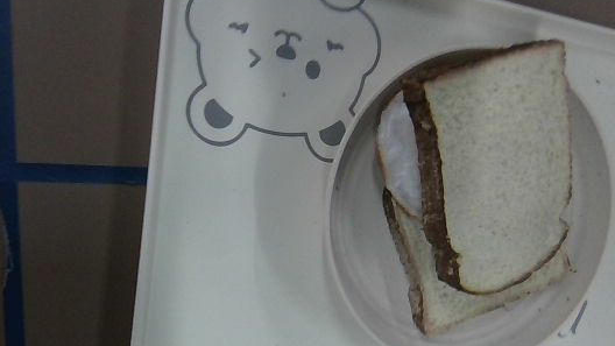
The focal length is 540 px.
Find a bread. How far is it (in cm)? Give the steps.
Pixel: (489, 118)
Edges: (481, 58), (515, 283)
Size in the image = sqrt((515 - 481)**2 + (283 - 58)**2) = 228 px
Physical size ~ 13.2 cm
Depth = focal length * physical size / size in the image = 540 * 13.2 / 228 = 31.3 cm
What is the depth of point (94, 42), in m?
0.289
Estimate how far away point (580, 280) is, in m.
0.362
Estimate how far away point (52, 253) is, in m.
0.301
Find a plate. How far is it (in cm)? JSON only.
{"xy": [362, 255], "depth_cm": 34.0}
